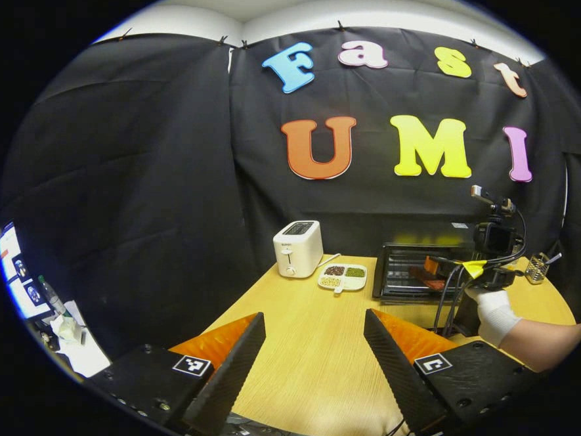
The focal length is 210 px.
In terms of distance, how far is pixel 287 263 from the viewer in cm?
67.7

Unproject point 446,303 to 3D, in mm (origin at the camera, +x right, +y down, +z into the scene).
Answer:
(404, 257, 397)

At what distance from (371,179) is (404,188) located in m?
0.14

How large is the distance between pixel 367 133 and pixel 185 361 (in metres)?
0.88

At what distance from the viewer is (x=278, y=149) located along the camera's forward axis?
33.70 inches

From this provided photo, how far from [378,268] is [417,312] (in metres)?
0.18

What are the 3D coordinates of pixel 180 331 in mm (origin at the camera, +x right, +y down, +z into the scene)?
(-533, 576, 743)

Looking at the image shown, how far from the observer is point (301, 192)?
0.88 m

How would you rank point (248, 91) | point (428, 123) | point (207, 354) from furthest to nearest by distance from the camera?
point (248, 91) → point (428, 123) → point (207, 354)

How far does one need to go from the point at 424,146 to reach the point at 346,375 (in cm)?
87.0

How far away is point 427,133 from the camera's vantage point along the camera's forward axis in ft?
2.08

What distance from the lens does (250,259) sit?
1001 millimetres

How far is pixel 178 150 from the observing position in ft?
2.30

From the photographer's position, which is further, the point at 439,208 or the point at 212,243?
the point at 212,243

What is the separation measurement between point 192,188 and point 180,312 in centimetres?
60.6

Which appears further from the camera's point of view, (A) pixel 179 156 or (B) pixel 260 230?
(B) pixel 260 230

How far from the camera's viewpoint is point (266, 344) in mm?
399

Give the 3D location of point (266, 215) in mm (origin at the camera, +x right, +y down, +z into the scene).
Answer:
(-115, -16, 980)

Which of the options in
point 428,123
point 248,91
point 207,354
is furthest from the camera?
point 248,91

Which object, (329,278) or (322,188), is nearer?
(329,278)

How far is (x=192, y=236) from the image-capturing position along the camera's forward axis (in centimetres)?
79.3

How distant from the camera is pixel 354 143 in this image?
75.8 cm

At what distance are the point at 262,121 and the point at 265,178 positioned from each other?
0.29 m
